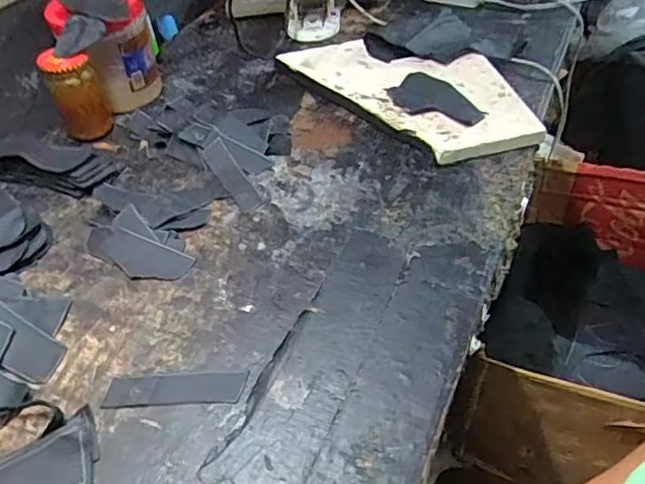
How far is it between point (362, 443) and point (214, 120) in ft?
1.538

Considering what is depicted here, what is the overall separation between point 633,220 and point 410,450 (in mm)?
558

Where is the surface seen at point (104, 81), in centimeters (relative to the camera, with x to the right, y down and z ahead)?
(-29.1, -21.5, 77.8)

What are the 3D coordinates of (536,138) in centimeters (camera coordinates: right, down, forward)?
(25.4, -12.3, 68.3)

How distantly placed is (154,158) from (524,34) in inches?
23.07

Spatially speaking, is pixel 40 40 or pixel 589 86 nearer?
pixel 40 40

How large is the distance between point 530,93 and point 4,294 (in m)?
0.672

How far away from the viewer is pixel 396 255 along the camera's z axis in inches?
23.00

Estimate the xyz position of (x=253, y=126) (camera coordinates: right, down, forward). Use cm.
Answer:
(-8.9, -14.8, 74.4)

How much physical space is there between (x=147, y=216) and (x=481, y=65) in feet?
1.588

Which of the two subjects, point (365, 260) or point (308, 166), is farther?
point (308, 166)

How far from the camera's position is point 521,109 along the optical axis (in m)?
0.718

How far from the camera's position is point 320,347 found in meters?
0.513

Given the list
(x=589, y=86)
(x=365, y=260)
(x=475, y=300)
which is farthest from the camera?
(x=589, y=86)

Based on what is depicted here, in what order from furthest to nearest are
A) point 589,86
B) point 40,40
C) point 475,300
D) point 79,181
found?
point 589,86 → point 40,40 → point 79,181 → point 475,300

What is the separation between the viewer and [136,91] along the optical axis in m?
0.820

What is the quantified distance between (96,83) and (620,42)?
1.188m

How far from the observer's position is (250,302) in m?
0.558

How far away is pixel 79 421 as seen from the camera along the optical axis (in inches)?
18.55

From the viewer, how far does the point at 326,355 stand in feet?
1.661

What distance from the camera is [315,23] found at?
0.955 metres

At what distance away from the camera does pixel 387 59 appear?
0.824m

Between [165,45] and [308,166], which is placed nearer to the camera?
[308,166]
